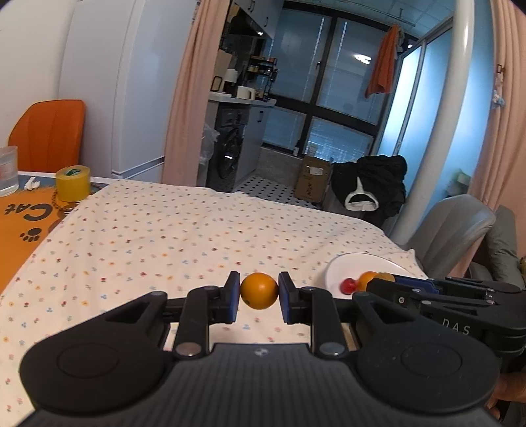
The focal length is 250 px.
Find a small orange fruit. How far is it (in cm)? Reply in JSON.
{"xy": [259, 290], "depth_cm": 12.9}
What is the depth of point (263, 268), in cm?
36.1
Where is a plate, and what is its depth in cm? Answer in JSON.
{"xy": [348, 264], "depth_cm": 36.8}
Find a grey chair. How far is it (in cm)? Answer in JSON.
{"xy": [454, 227], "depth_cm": 91.1}
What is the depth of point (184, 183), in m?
1.324
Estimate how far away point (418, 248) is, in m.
1.129
